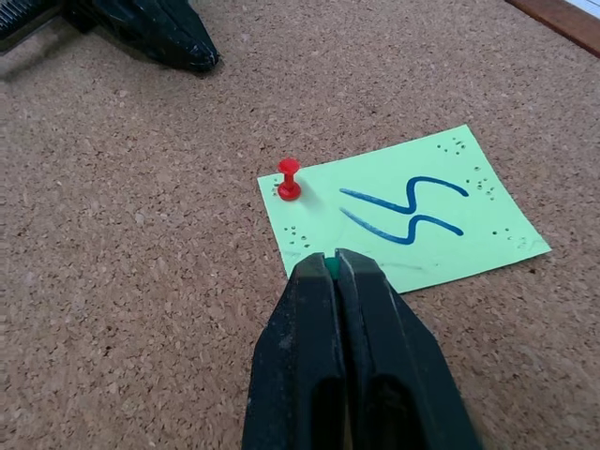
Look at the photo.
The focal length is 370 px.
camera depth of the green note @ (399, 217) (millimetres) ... 119
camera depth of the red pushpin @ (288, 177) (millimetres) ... 118
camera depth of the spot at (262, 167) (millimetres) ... 133
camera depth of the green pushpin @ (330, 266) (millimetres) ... 92
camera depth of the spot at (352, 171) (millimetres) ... 129
